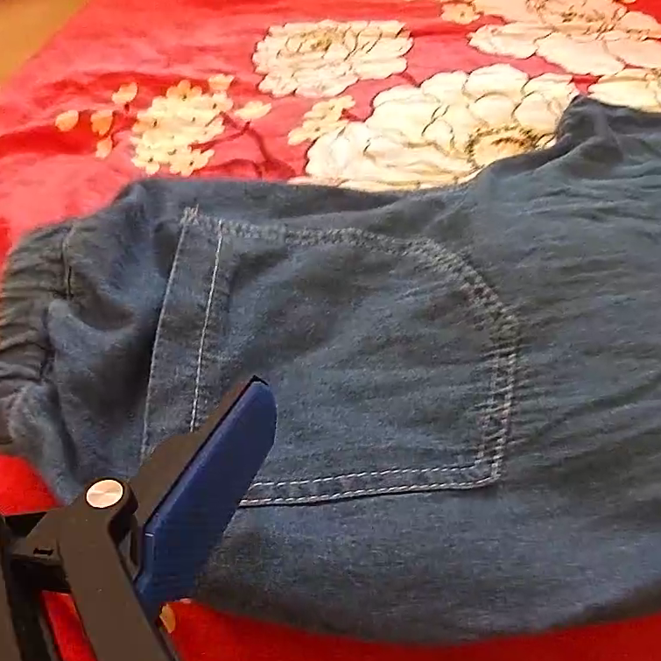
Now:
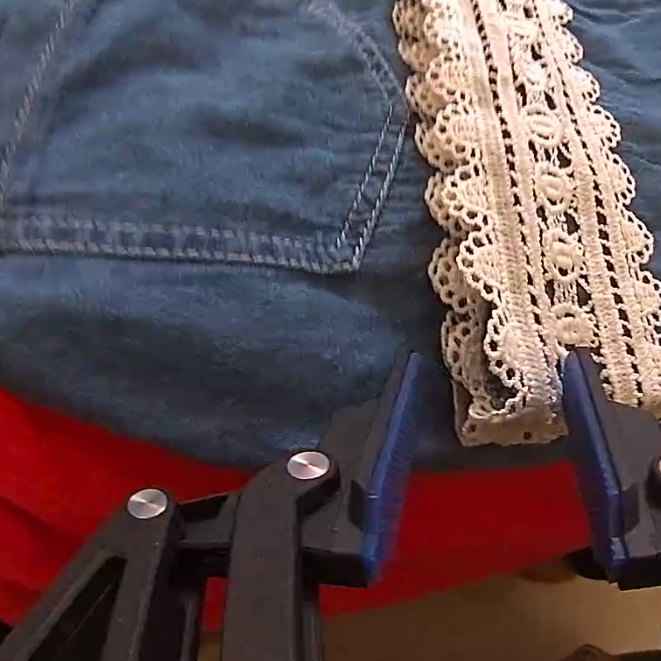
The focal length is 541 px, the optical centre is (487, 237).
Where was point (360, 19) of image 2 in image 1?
[456, 247]
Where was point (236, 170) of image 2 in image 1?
[381, 419]
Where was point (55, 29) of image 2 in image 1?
[204, 325]
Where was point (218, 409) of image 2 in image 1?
[396, 605]
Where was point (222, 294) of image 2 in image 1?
[388, 523]
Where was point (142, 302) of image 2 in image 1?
[326, 538]
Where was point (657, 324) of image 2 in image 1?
out of view
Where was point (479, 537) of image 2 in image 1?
out of view
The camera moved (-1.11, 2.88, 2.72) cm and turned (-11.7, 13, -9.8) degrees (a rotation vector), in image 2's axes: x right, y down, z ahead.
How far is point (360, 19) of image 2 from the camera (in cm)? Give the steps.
Same point in image 1: (456, 247)
Lens distortion: too large to triangulate
Depth ≈ 16.0 cm
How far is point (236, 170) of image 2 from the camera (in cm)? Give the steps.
Same point in image 1: (381, 419)
Lens distortion: too large to triangulate
Depth ≈ 11.3 cm
